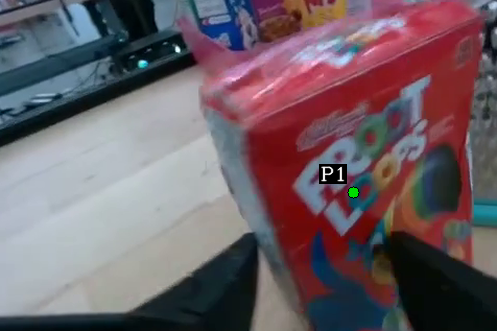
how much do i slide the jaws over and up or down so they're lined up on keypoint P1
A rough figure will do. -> right 1 cm, then up 2 cm
